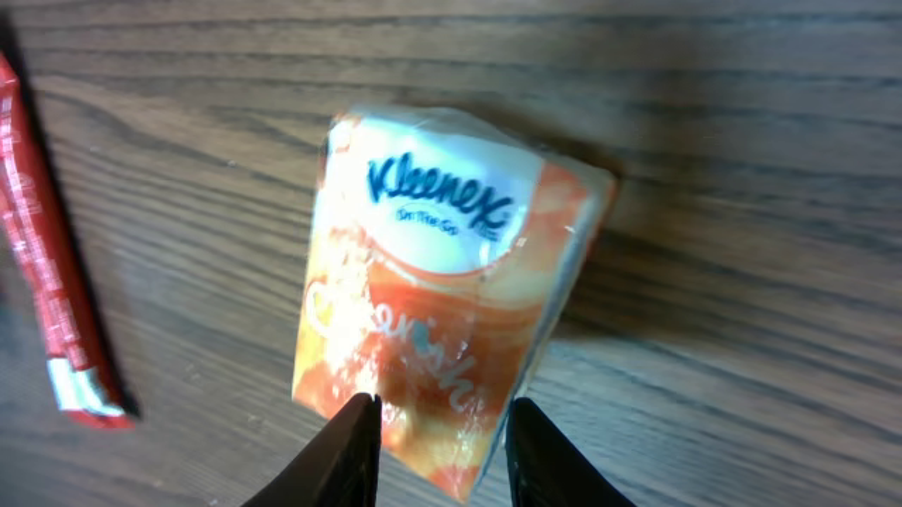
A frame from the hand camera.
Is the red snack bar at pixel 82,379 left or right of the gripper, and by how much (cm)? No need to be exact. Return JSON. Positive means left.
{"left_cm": 14}
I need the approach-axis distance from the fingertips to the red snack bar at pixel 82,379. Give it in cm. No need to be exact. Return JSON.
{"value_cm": 7}
